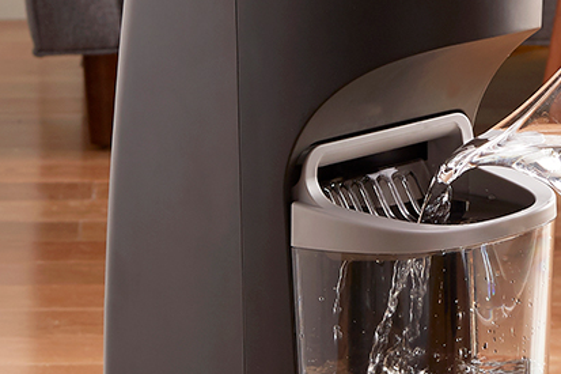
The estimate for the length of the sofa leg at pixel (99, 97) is 0.12 m.
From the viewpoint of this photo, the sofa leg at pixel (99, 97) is 2.32 m away.
